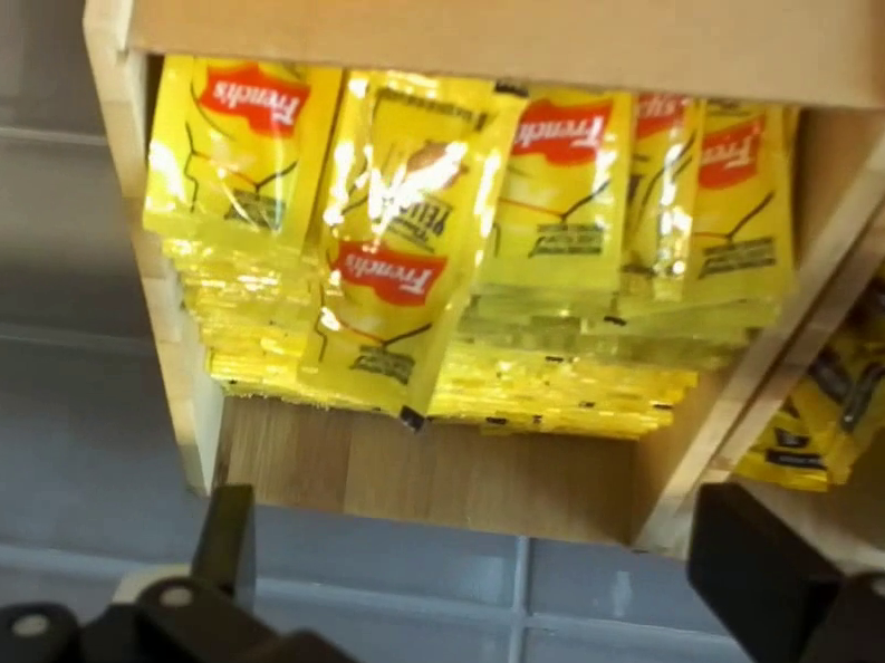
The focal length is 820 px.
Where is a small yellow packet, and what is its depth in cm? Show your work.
Location: (241, 109)
Endpoints: (152, 136), (323, 167)
Apparent size = √((323 − 152)² + (167 − 136)²) = 174 px
True size ≈ 3.9 cm
Depth = focal length × true size / apparent size = 820 × 3.9 / 174 = 18.4 cm
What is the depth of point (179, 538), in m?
0.362
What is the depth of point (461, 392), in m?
0.265
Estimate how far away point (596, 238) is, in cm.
18.7
